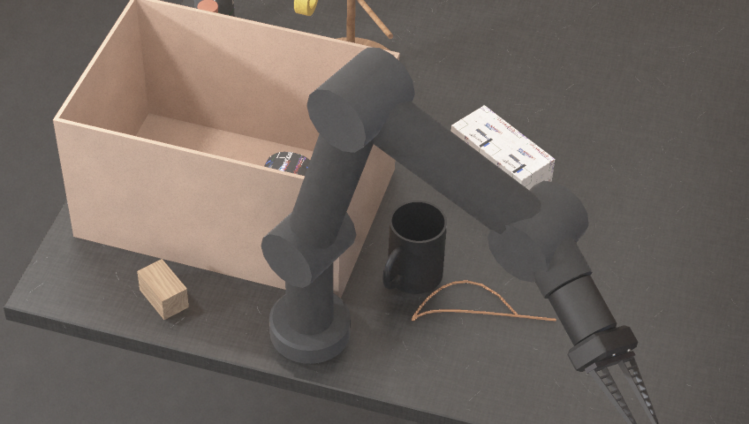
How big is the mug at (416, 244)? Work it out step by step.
True size ≈ 12.3 cm
Endpoints: (410, 292), (422, 200)
Size in the image = √((422 - 410)² + (292 - 200)²) = 93 px
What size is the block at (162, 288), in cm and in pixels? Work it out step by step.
True size ≈ 7.3 cm
Endpoints: (145, 268), (181, 311)
Size in the image = √((181 - 145)² + (311 - 268)²) = 56 px
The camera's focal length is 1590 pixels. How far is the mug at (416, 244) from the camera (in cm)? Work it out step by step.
Depth = focal length × true size / size in the image = 1590 × 12.3 / 93 = 210.3 cm
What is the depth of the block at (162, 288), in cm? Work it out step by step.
Depth = focal length × true size / size in the image = 1590 × 7.3 / 56 = 207.3 cm
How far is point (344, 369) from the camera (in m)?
2.027
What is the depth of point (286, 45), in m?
2.156
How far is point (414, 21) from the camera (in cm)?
249.3
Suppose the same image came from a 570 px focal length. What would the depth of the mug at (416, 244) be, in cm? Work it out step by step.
Depth = focal length × true size / size in the image = 570 × 12.3 / 93 = 75.4 cm
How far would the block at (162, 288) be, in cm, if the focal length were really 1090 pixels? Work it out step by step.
Depth = focal length × true size / size in the image = 1090 × 7.3 / 56 = 142.1 cm
